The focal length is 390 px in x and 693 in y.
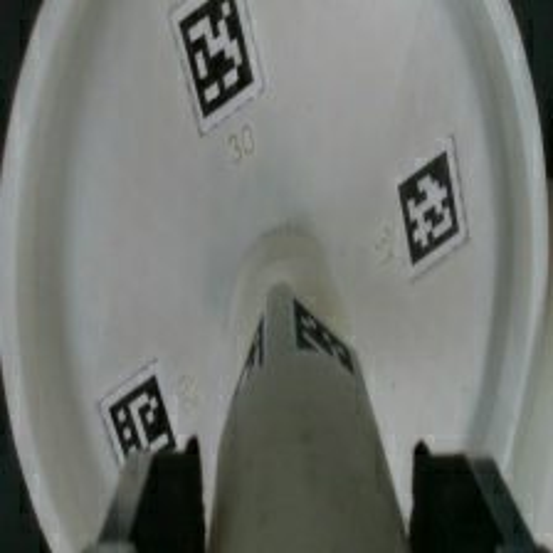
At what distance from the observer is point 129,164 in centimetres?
14.2

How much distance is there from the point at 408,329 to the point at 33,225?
0.143 metres

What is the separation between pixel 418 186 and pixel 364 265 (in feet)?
0.088

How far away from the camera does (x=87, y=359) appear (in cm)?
15.0

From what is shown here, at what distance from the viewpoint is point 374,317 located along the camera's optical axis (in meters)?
0.159

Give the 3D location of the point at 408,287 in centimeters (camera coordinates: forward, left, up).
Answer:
(15.8, -5.2, -0.4)

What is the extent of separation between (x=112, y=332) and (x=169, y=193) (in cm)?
3.8

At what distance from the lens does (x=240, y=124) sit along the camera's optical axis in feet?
0.469

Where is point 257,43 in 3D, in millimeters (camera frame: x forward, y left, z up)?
(139, 8, 46)

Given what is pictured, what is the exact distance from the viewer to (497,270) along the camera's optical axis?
159 mm

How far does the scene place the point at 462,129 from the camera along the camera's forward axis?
150 mm

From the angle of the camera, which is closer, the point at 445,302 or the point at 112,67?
the point at 112,67

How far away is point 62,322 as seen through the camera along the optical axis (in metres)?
0.146

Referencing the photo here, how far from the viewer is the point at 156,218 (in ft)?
0.476

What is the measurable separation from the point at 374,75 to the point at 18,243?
130 mm

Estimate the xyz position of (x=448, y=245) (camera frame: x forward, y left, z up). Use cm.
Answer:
(15.7, -6.7, 0.6)

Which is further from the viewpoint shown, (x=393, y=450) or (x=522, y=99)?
(x=393, y=450)

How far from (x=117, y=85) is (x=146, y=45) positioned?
0.043ft

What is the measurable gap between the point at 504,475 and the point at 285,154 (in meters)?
0.116

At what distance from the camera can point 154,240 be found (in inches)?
5.76
